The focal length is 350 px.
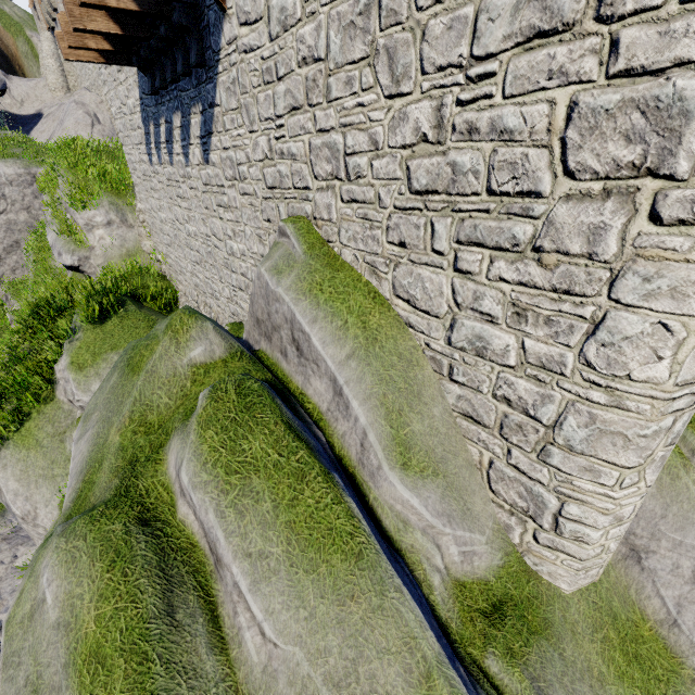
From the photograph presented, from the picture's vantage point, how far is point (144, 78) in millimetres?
9711

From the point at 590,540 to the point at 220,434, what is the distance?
4059mm

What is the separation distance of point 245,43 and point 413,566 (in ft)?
25.6

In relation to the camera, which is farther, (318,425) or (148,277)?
(148,277)

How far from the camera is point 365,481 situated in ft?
14.4

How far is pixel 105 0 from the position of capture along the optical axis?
5656 mm

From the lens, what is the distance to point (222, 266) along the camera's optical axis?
9805 millimetres

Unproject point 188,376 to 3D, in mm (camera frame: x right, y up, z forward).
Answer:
(-2128, -385, 4648)

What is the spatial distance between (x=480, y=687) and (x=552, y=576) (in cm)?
154

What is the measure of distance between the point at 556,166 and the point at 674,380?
1924mm

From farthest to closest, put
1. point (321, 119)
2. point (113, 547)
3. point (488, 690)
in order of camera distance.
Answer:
point (321, 119) → point (488, 690) → point (113, 547)

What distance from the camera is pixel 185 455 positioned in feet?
11.1

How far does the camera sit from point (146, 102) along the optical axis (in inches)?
407

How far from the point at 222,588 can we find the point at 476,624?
9.44 feet

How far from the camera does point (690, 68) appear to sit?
2.05 m

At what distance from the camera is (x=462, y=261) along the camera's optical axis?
12.1ft

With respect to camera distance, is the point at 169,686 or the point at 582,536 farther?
the point at 582,536

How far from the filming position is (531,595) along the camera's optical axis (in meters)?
4.19

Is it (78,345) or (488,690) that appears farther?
(78,345)

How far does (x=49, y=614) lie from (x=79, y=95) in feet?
144

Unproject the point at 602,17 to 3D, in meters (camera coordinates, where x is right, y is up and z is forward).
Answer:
(1.66, 2.15, 2.26)

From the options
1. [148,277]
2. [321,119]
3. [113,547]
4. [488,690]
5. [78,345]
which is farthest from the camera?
[148,277]

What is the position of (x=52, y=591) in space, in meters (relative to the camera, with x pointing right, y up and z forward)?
(-2.54, -2.10, 2.99)
